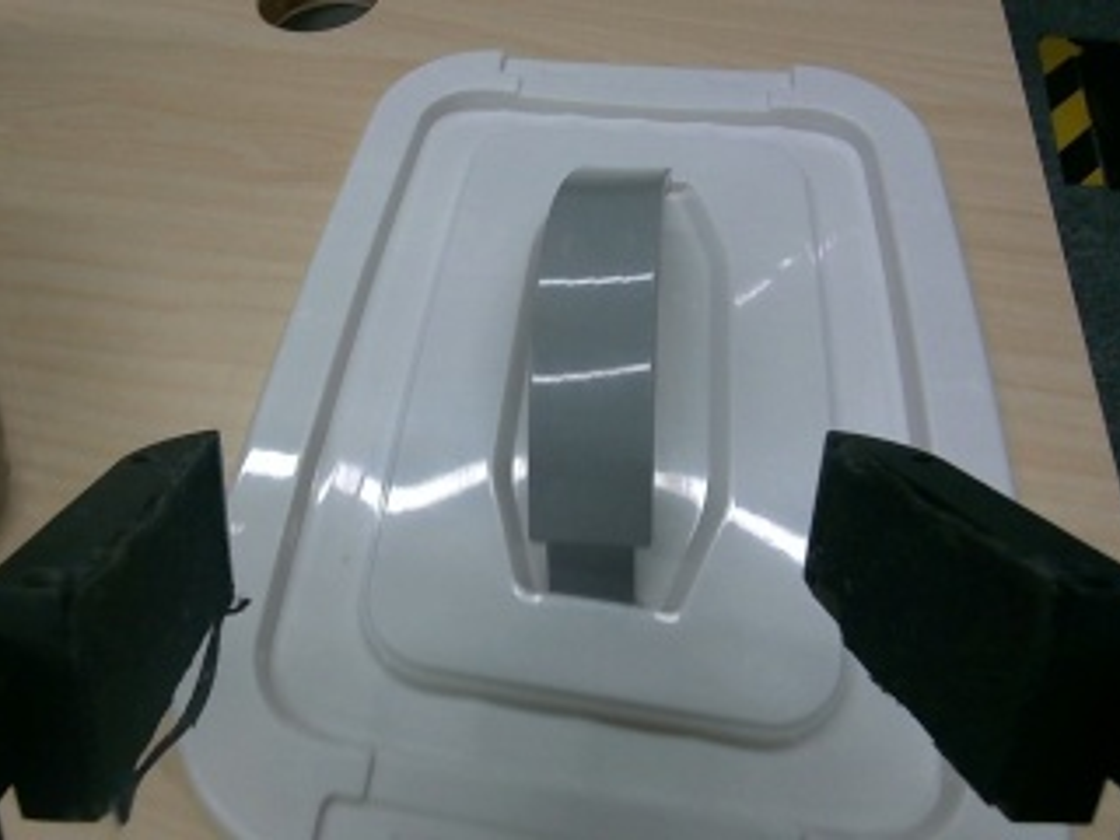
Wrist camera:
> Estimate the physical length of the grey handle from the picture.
Somewhere around 90 mm.
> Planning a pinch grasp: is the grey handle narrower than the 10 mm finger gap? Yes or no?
no
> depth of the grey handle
Depth: 142 mm.
